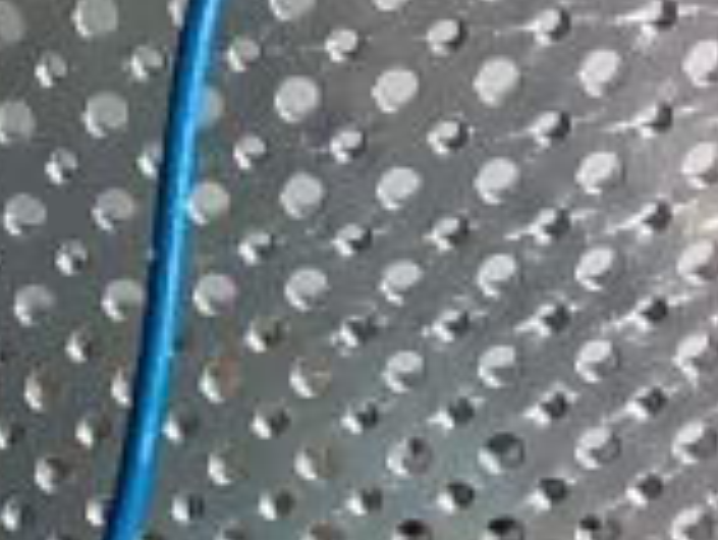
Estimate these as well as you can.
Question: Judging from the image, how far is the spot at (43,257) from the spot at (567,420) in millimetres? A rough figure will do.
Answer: 119 mm

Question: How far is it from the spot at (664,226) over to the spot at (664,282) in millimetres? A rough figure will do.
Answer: 12 mm

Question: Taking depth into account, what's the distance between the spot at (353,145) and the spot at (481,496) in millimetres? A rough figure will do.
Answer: 83 mm

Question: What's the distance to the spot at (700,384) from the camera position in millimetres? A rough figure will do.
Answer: 341 mm

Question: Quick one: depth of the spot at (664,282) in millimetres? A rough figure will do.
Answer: 335 mm

